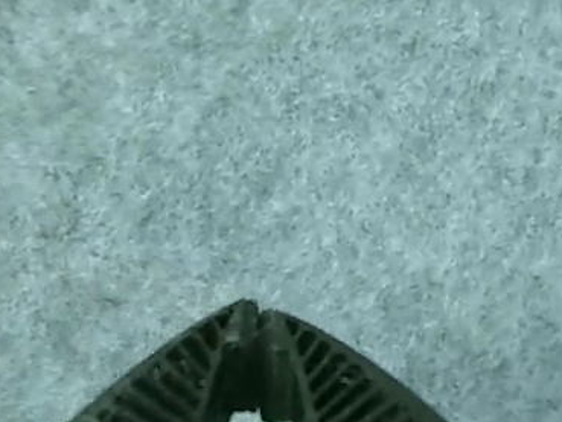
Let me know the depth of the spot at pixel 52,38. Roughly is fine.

17 centimetres

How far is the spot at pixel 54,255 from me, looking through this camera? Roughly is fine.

16 centimetres

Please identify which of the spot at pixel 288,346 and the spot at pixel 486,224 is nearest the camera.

The spot at pixel 288,346

